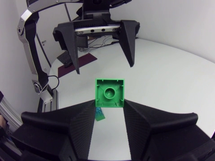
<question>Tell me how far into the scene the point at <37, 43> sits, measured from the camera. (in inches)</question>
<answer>Approx. 85.0 in.</answer>
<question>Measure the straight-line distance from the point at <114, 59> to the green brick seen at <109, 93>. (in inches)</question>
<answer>Approx. 24.5 in.</answer>
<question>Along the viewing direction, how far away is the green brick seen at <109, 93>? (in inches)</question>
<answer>Approx. 4.6 in.</answer>
